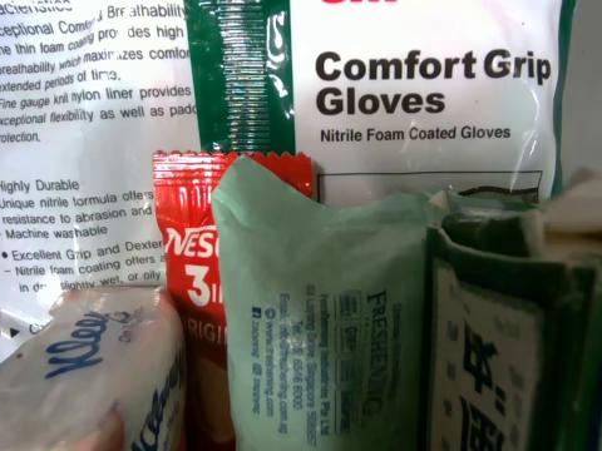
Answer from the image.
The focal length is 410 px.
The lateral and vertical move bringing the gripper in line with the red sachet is 2.6 centimetres to the left and 4.6 centimetres up.
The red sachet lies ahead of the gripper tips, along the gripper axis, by 0.8 centimetres.
